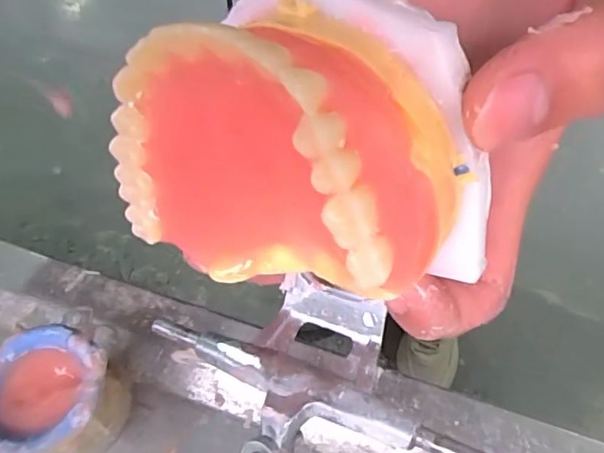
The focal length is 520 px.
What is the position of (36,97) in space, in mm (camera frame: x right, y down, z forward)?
(-580, -281, 1230)

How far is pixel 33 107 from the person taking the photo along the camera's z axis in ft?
4.02

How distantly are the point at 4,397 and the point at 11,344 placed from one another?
0.02 m

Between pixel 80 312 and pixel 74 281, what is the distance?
0.02 metres

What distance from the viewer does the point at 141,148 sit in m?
0.10

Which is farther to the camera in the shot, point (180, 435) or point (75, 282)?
point (75, 282)

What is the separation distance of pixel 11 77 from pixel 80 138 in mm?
177

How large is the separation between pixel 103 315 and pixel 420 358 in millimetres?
777

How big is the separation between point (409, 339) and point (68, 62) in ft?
3.28

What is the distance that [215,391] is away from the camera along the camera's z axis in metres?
0.21

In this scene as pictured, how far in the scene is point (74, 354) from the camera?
0.19m

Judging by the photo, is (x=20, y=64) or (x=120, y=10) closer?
(x=20, y=64)

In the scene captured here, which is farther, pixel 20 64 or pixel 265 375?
pixel 20 64

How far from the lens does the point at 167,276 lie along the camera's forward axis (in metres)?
1.11

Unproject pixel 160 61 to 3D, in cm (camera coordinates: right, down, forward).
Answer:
(-2.3, -2.7, 9.0)

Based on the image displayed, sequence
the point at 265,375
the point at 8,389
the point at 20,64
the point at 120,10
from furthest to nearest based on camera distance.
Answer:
the point at 120,10 > the point at 20,64 > the point at 8,389 > the point at 265,375

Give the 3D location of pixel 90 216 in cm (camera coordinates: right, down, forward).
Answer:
(-46.0, -1.8, 120.1)

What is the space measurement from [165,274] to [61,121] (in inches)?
17.31

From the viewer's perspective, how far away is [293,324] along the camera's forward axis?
0.488 feet

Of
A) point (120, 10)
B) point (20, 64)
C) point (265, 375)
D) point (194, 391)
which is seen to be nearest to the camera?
point (265, 375)

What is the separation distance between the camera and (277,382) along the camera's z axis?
13.5 cm

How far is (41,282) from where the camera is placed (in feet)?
0.78

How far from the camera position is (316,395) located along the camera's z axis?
0.13 m
